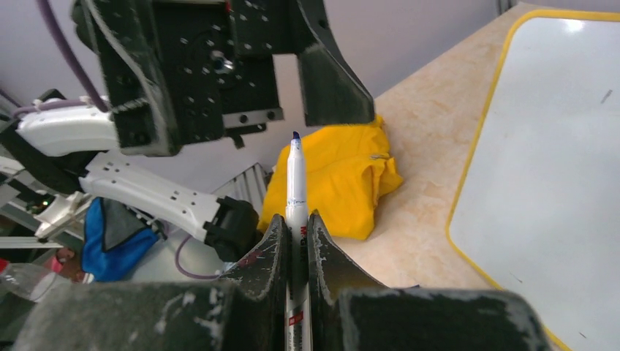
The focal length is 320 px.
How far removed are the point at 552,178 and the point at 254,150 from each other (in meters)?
0.640

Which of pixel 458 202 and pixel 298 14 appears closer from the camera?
pixel 298 14

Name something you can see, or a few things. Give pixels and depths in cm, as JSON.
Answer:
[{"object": "marker", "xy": [296, 183], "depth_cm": 13.4}]

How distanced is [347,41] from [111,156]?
0.535 meters

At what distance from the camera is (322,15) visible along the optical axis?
199 millimetres

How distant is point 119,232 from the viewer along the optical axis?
2.651ft

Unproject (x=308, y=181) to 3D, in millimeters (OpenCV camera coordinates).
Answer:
(-3, 8, 610)

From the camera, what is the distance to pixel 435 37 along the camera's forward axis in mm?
773

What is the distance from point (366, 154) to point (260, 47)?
0.363 m

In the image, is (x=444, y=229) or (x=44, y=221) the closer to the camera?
(x=444, y=229)

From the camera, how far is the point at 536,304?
31.4 cm

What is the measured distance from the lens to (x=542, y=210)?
0.975 ft

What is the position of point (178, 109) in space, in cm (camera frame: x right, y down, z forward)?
(-7.8, -4.1, 18.7)

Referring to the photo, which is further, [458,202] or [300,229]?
[458,202]

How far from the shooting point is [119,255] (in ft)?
2.595

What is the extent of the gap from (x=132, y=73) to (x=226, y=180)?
67.8 centimetres

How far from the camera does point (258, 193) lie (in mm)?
739

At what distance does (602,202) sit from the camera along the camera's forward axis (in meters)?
0.251
